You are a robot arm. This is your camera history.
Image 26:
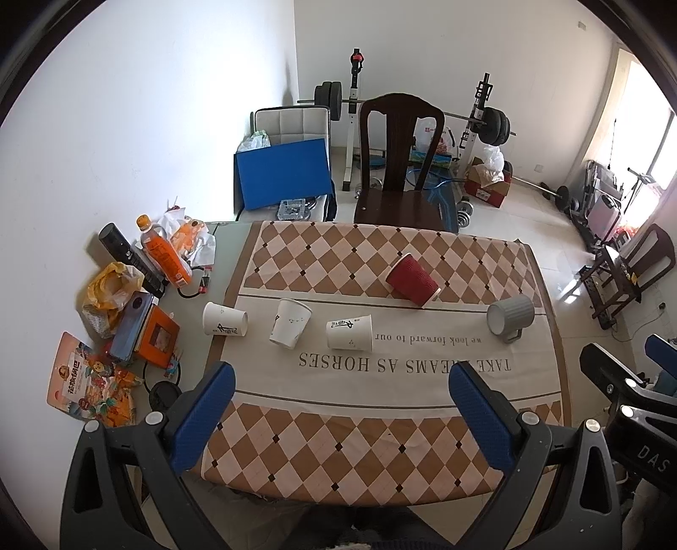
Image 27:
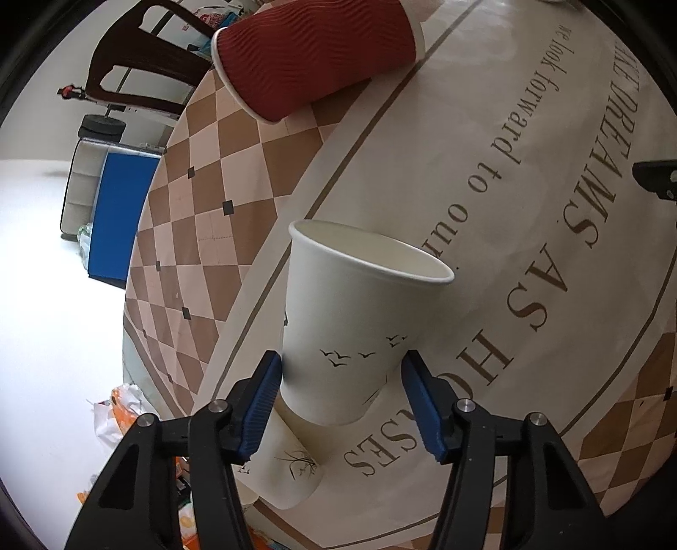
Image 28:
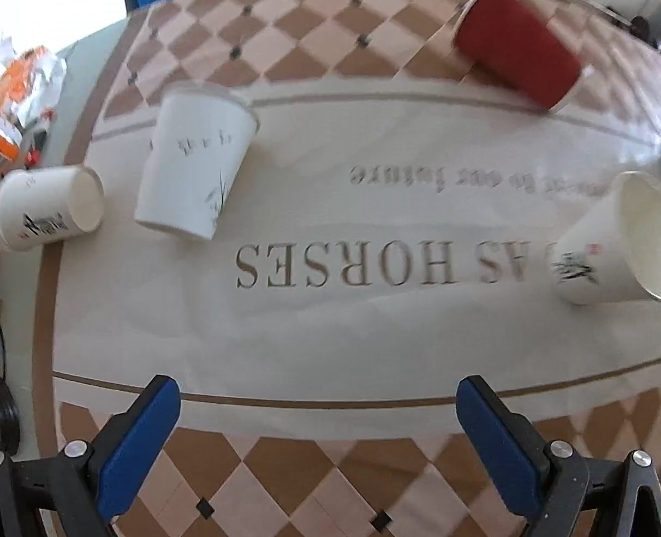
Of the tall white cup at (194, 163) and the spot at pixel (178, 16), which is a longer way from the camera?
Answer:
Given the tall white cup at (194, 163) and the spot at pixel (178, 16), the farther one from the lens is the spot at pixel (178, 16).
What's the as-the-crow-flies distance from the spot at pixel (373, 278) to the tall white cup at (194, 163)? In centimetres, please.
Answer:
The 3D distance between the spot at pixel (373, 278) and the tall white cup at (194, 163) comes to 13.0 cm.
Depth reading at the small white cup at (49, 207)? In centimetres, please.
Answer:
The scene depth at the small white cup at (49, 207) is 18.5 cm.
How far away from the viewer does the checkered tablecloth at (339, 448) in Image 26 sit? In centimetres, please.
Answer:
Looking through the camera, the checkered tablecloth at (339, 448) in Image 26 is about 42.3 cm away.
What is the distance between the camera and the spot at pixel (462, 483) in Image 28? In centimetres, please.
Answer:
The camera is separated from the spot at pixel (462, 483) in Image 28 by 17.5 cm.
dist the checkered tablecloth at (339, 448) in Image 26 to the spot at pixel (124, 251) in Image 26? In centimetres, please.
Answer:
From the checkered tablecloth at (339, 448) in Image 26 to the spot at pixel (124, 251) in Image 26 it is 62.4 cm.
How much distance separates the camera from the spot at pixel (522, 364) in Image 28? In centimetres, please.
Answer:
The depth of the spot at pixel (522, 364) in Image 28 is 19.2 cm.
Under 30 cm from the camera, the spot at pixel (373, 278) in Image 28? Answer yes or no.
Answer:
yes
